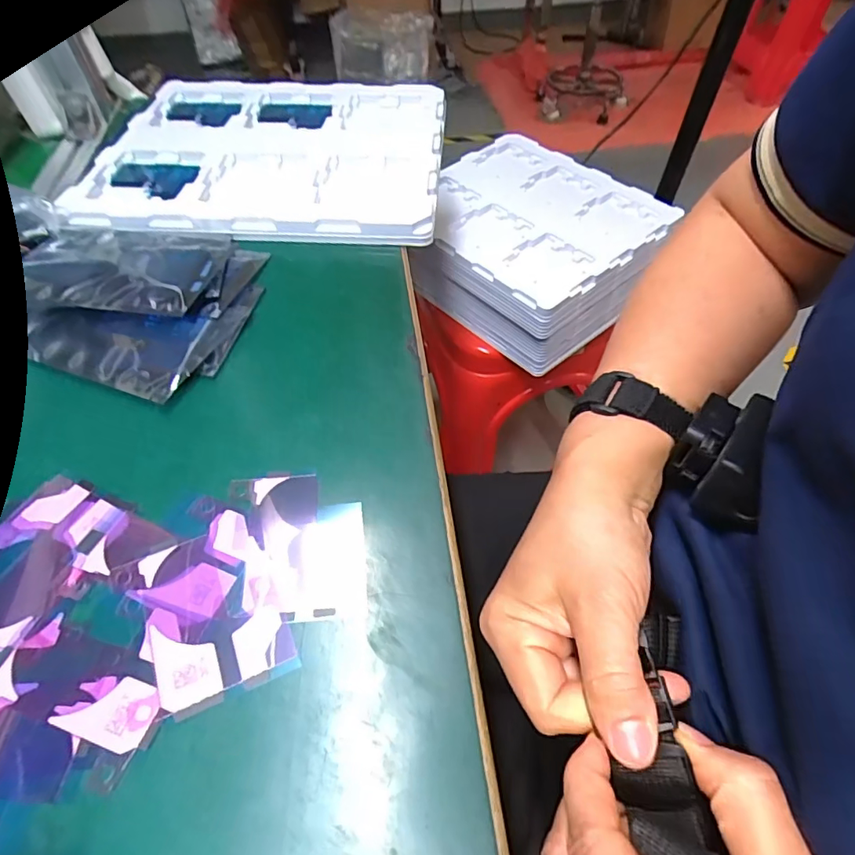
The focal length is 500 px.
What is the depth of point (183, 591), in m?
0.24
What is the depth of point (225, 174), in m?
0.48
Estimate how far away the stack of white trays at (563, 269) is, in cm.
74.6
